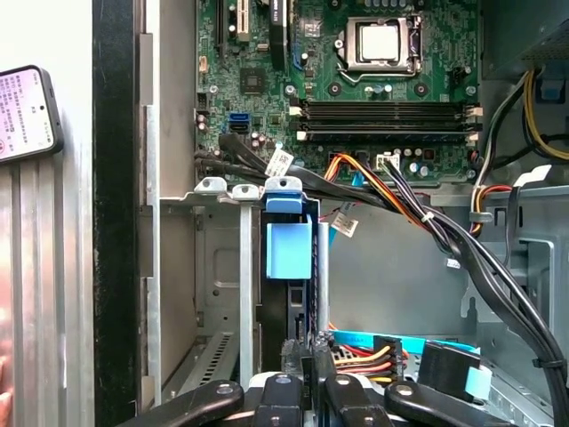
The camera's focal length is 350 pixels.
<question>From this vantage point, how far off is the phone at pixel 27,111 (m)?</question>
<answer>0.309 meters.</answer>
<question>Is distance camera to the motherboard at pixel 356,80 smaller than 0.6 meters?</question>
<answer>Yes.</answer>
<question>For the log: distance between the phone at pixel 27,111 and the disk at pixel 289,249 (m)?</question>
<answer>0.294 meters.</answer>
